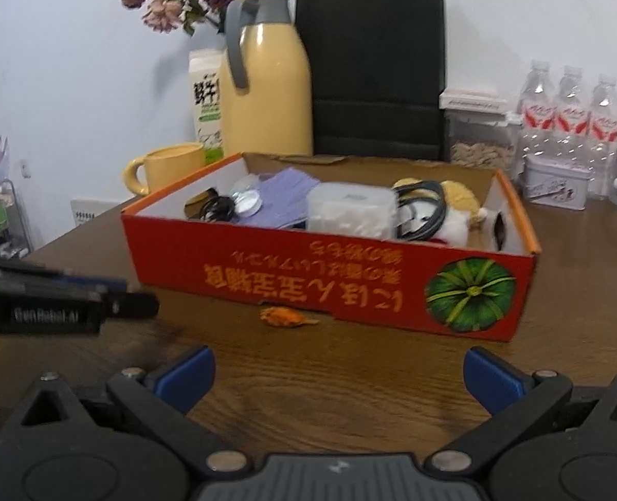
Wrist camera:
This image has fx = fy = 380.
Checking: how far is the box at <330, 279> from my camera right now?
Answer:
roughly 10.3 in
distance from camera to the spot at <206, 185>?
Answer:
roughly 16.6 in
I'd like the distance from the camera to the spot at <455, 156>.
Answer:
roughly 21.3 in
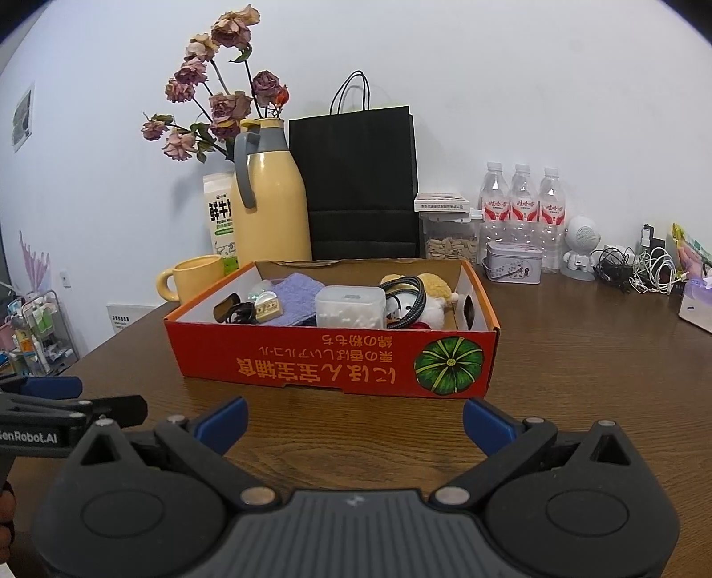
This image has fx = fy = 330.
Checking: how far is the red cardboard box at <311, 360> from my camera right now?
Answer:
roughly 11.5 in
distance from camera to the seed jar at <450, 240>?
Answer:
roughly 22.8 in
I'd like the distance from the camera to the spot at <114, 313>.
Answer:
roughly 43.6 in
